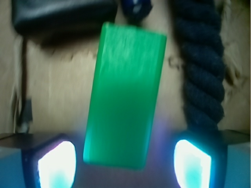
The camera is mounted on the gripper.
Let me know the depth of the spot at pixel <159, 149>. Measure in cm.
Roughly 6.7 cm.
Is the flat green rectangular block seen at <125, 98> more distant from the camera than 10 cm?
No.
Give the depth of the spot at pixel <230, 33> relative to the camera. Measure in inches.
Roughly 2.5 in.
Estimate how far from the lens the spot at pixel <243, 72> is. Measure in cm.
Roughly 6.4 cm.
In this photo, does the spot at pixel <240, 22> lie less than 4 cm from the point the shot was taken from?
No.
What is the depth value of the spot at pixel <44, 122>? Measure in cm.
Roughly 6.8 cm.
